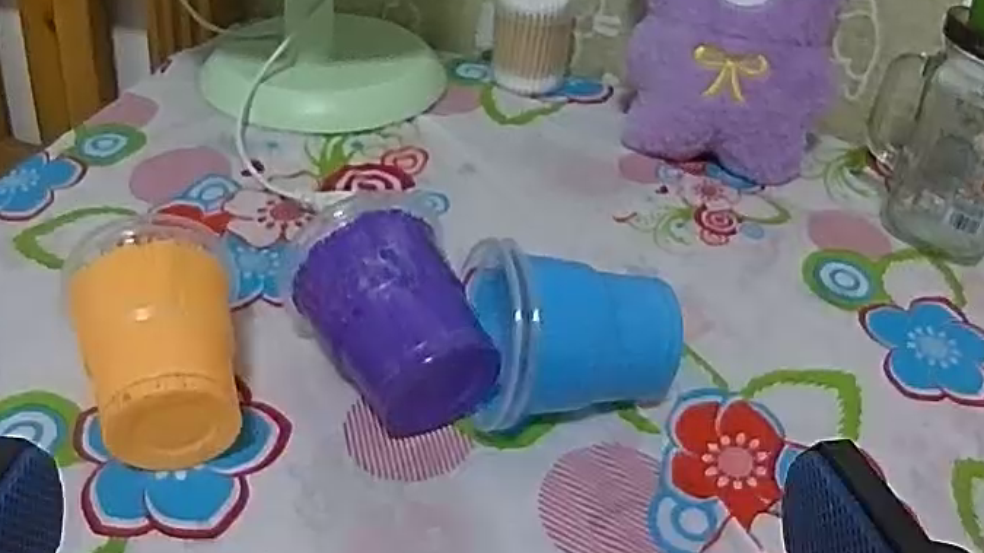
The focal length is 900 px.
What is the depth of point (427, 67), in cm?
62.1
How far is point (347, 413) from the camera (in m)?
0.363
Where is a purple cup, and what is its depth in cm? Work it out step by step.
Location: (373, 286)
Edges: (326, 349), (458, 280)
Span in the image = √((458 - 326)² + (349 - 280)²) = 149 px
Actual span ≈ 5.8 cm
Depth = focal length · actual span / span in the image = 900 · 5.8 / 149 = 35.0 cm
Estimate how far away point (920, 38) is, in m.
0.562
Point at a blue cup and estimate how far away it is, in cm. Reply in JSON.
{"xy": [585, 339], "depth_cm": 33.3}
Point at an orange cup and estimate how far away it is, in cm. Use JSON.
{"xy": [147, 286], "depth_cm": 33.0}
